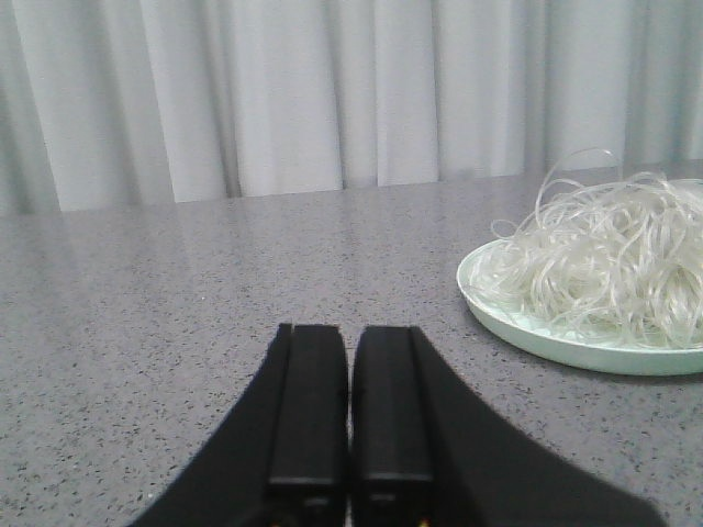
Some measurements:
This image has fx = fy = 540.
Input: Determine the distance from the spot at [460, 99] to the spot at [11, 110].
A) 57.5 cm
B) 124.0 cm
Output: A
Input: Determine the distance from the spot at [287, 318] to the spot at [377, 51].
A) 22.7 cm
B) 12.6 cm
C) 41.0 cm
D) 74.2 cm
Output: C
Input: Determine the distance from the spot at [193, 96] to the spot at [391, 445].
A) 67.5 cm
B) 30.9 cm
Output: A
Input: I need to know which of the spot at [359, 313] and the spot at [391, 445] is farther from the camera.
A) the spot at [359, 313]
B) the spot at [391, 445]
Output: A
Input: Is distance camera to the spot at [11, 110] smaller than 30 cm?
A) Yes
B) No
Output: B
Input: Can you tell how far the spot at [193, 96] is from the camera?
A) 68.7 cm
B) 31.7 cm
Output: A
